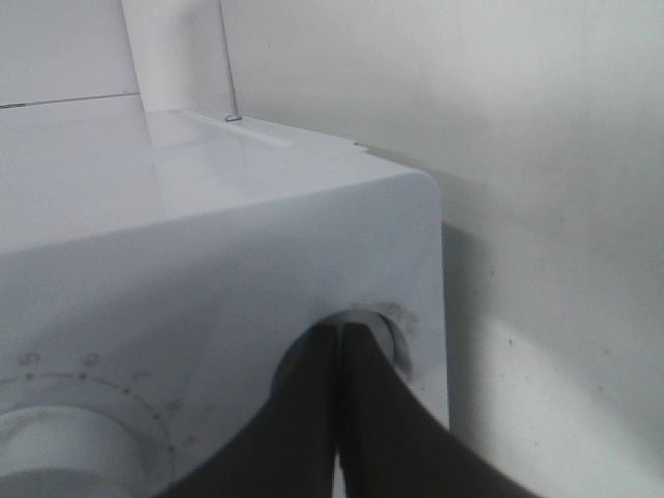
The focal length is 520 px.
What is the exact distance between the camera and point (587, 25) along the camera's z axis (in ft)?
0.32

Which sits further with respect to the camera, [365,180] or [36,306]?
[365,180]

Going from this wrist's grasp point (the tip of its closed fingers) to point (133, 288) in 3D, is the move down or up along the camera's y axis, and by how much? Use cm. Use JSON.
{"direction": "up", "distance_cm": 2.0}

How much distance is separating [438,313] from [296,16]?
0.545ft

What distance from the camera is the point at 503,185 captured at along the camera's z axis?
0.418 ft

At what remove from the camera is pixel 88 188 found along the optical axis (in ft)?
0.43

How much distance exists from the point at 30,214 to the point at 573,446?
13.1 centimetres

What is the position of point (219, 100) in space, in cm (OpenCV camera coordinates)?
(-8.9, -10.1, 40.7)

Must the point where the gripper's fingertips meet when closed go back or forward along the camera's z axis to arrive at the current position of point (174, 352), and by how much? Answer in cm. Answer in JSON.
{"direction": "back", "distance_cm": 1.9}

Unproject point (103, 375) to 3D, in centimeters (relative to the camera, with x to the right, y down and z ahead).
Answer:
(-4.2, 2.7, 9.6)

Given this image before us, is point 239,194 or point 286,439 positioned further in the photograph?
point 239,194

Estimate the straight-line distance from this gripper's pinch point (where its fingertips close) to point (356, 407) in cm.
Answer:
3.7

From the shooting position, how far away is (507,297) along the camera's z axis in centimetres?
13.4

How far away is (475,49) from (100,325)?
0.342ft

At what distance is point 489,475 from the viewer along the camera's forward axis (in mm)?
65

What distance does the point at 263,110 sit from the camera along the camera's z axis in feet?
1.02

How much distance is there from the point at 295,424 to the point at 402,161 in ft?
0.36

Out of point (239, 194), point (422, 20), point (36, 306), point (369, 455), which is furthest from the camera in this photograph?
point (422, 20)

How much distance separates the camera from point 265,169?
0.14 meters

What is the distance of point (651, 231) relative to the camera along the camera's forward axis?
3.69 inches

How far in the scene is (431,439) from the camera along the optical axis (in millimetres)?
74

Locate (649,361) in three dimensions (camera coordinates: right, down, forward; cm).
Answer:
(6.0, 2.5, 9.9)

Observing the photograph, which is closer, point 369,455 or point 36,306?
point 369,455

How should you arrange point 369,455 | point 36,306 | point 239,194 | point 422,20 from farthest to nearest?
point 422,20 → point 239,194 → point 36,306 → point 369,455

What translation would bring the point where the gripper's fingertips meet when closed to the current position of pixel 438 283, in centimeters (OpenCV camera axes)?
(2.5, -1.8, 0.5)

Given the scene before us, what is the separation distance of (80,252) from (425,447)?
65 millimetres
